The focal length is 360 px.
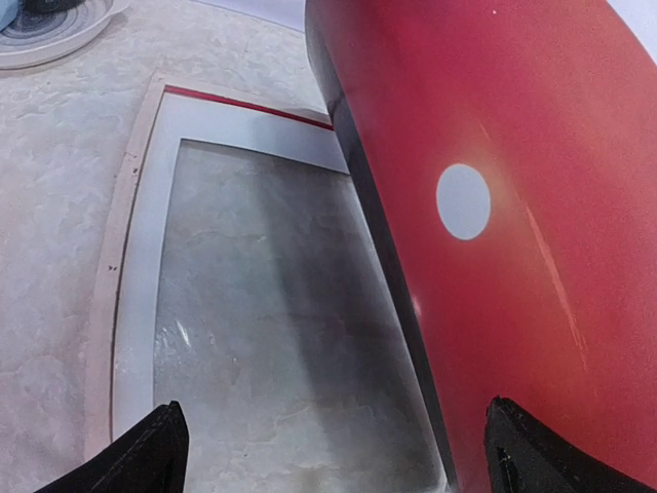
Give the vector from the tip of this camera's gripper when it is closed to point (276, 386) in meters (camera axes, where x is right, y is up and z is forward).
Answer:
(-0.037, -0.043, 0.135)

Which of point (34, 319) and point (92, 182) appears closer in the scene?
point (34, 319)

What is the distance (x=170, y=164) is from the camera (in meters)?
0.265

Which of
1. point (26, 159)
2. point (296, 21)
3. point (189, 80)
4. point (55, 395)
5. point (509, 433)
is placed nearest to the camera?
point (509, 433)

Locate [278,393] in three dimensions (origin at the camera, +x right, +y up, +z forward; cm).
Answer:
(-3.4, -9.8, 22.7)

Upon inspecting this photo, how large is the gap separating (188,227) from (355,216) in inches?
5.99

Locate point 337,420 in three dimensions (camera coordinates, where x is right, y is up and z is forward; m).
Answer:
(0.005, -0.122, 0.237)

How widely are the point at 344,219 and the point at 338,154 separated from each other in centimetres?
7.5

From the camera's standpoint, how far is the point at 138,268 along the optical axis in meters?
0.218

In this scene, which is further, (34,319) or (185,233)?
(185,233)

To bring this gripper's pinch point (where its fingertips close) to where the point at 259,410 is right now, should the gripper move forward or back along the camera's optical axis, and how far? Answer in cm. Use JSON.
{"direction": "forward", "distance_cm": 12.2}

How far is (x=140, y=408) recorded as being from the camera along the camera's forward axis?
17.8 cm

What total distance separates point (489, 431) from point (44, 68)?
41.5 cm

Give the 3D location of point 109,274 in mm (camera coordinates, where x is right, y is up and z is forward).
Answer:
(-133, -17, 191)

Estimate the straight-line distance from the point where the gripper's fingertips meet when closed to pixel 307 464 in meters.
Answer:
0.151

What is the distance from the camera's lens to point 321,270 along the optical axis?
0.289 metres

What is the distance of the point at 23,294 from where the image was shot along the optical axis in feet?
0.561

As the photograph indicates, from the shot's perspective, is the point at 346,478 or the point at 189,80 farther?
the point at 189,80

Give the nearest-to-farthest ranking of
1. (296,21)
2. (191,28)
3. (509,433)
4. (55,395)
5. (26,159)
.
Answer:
(509,433), (55,395), (26,159), (191,28), (296,21)

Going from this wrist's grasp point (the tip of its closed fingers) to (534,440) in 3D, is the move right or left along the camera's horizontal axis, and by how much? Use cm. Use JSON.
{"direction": "right", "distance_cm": 4.6}

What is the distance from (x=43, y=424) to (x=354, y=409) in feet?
0.691

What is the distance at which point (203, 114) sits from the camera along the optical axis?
298 mm

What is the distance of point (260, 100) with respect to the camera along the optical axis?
33.0cm

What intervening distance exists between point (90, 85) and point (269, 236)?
0.221m

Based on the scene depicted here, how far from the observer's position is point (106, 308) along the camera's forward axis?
0.597 feet

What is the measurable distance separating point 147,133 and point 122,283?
0.119 meters

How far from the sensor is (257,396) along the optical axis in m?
0.220
